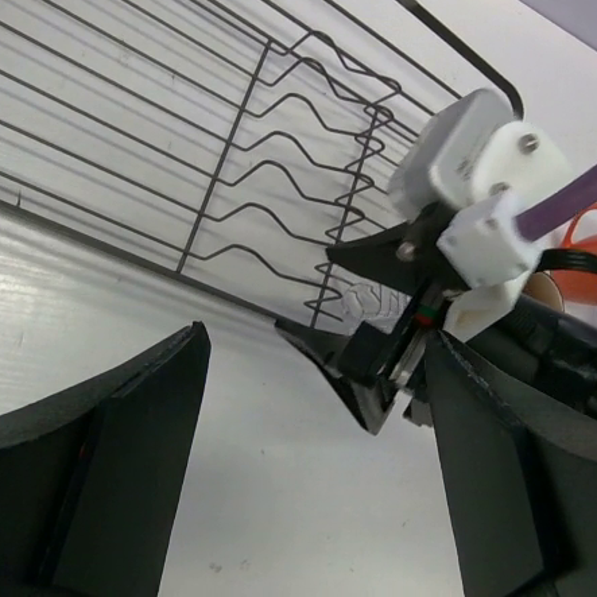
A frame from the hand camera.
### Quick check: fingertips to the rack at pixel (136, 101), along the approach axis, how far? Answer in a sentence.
In the pointing direction, the distance still to close between the jaws and the rack at pixel (136, 101) is 0.262 m.

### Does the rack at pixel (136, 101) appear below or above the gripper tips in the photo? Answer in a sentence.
In the photo, the rack at pixel (136, 101) is above the gripper tips.

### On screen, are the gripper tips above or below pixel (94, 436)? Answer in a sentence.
In the image, the gripper tips are above pixel (94, 436).

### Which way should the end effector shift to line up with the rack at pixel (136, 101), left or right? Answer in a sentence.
Aligning the TCP with the rack at pixel (136, 101) requires a shift to the left.

